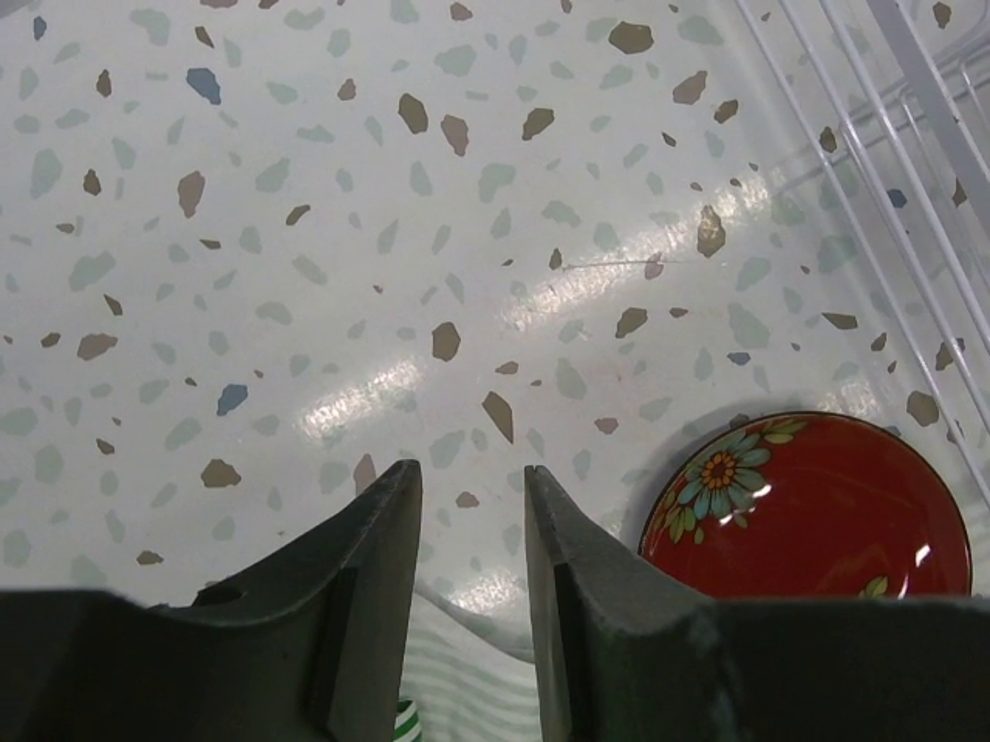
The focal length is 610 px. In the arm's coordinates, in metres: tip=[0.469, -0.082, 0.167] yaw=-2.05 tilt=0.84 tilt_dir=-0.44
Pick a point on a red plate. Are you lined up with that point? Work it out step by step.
Red plate: pixel (802, 503)
Going straight down, the gripper lands at: (494, 425)
Error right in the picture ≈ 0.151 m
Error up in the picture ≈ -0.037 m
Picture right, in the arm's axes = (cos(yaw), sin(yaw)) = (cos(-2.05), sin(-2.05)) = (-0.461, -0.887)
Picture up, in the arm's axes = (-sin(yaw), cos(yaw)) = (0.887, -0.461)
Move = error right * picture right + error up * picture up = 0.151 * (-0.461, -0.887) + (-0.037) * (0.887, -0.461) = (-0.102, -0.117) m
Goal = tip + move = (0.469, -0.082) + (-0.102, -0.117) = (0.367, -0.199) m
Distance to move = sqrt((-0.102)^2 + (-0.117)^2) = 0.155 m
Lined up (within 0.02 m)? 0.155 >= 0.02, so no
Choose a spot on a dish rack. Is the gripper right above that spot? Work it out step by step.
Dish rack: pixel (936, 108)
Going straight down, the gripper lands at: (494, 425)
Error right in the picture ≈ 0.141 m
Error up in the picture ≈ 0.108 m
Picture right, in the arm's axes = (cos(yaw), sin(yaw)) = (cos(-2.05), sin(-2.05)) = (-0.461, -0.887)
Picture up, in the arm's axes = (-sin(yaw), cos(yaw)) = (0.887, -0.461)
Move = error right * picture right + error up * picture up = 0.141 * (-0.461, -0.887) + 0.108 * (0.887, -0.461) = (0.031, -0.175) m
Goal = tip + move = (0.469, -0.082) + (0.031, -0.175) = (0.500, -0.257) m
Distance to move = sqrt(0.031^2 + (-0.175)^2) = 0.178 m
Lined up (within 0.02 m)? 0.178 >= 0.02, so no
